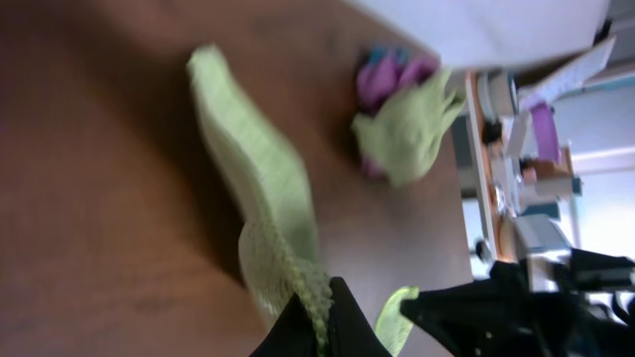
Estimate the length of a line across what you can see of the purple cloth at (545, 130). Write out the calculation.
True size ≈ 29.7 cm
Opposite edges: (541, 103), (550, 160)
Apparent size = √((550 − 541)² + (160 − 103)²) = 58 px
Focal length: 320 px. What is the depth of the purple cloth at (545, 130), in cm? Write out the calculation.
Depth = focal length × true size / apparent size = 320 × 29.7 / 58 = 163.9 cm
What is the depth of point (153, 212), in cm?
23.8
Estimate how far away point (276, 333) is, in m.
0.061
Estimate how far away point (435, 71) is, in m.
0.485
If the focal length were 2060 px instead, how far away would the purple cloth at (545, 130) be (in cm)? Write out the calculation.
Depth = focal length × true size / apparent size = 2060 × 29.7 / 58 = 1054.9 cm
